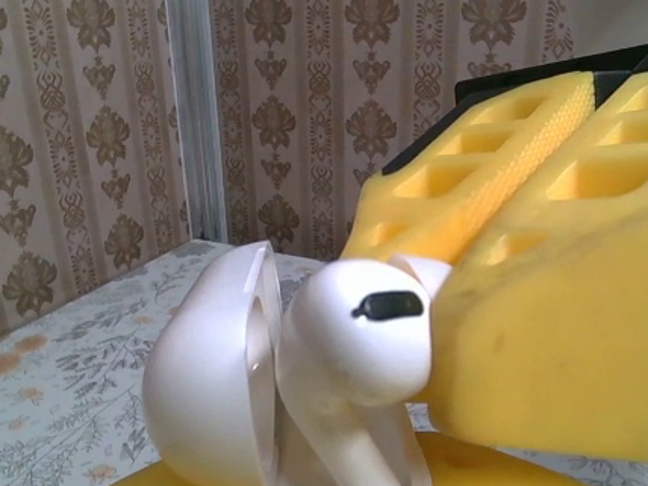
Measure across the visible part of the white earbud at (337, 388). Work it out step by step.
Physical span ≈ 1.6 cm
Edges: (279, 388), (421, 388)
Span in the image = 421 − 279 = 142 px
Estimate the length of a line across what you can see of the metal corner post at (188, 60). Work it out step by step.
Physical span ≈ 5.3 cm
Edges: (173, 62), (212, 58)
Span in the image = √((212 − 173)² + (62 − 58)²) = 39 px
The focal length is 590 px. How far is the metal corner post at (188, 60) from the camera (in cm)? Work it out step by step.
Distance = focal length × physical span ÷ span in the image = 590 × 5.3 ÷ 39 = 80.2 cm
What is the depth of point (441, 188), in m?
0.089
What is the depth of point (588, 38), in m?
0.132
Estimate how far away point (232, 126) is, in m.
0.828
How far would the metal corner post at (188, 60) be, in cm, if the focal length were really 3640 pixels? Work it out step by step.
Distance = focal length × physical span ÷ span in the image = 3640 × 5.3 ÷ 39 = 494.7 cm
